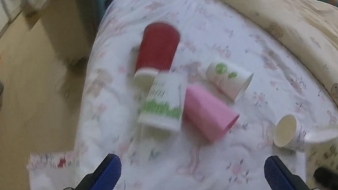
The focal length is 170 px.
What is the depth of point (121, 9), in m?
0.402
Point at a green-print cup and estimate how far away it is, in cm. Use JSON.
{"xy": [162, 102], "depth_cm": 23.6}
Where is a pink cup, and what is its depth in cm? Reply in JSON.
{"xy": [207, 112], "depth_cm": 26.3}
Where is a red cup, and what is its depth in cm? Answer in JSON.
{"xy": [158, 49], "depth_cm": 30.2}
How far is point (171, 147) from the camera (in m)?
0.276
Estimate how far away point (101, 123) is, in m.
0.255
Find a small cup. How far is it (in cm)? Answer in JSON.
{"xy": [287, 131], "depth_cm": 29.3}
